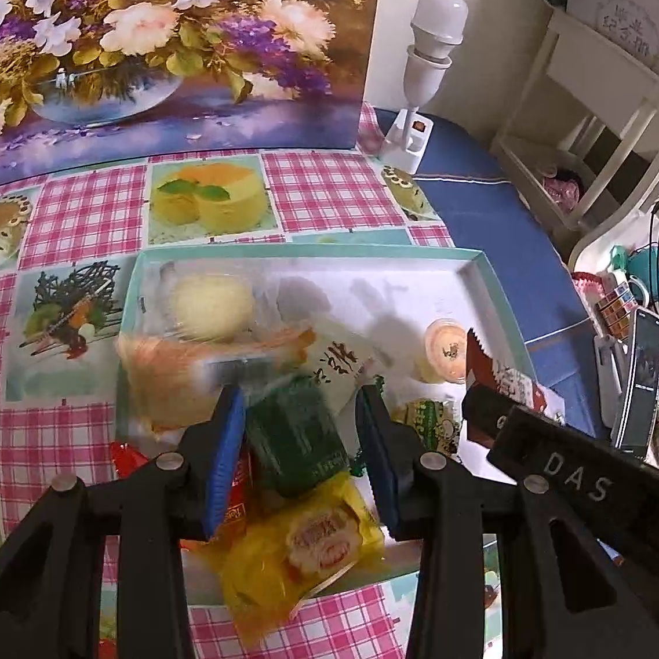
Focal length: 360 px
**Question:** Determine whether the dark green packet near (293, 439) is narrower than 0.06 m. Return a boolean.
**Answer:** True

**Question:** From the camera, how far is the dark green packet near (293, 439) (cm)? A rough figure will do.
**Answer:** It's 17 cm away.

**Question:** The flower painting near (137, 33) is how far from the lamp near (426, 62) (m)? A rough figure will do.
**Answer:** Around 0.27 m.

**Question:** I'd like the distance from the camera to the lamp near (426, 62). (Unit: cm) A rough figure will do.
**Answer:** It's roughly 22 cm from the lens.

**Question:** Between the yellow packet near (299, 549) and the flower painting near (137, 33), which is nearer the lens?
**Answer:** The yellow packet is closer.

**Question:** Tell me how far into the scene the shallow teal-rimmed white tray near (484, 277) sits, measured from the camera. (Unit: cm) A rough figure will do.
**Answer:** It's about 30 cm away.

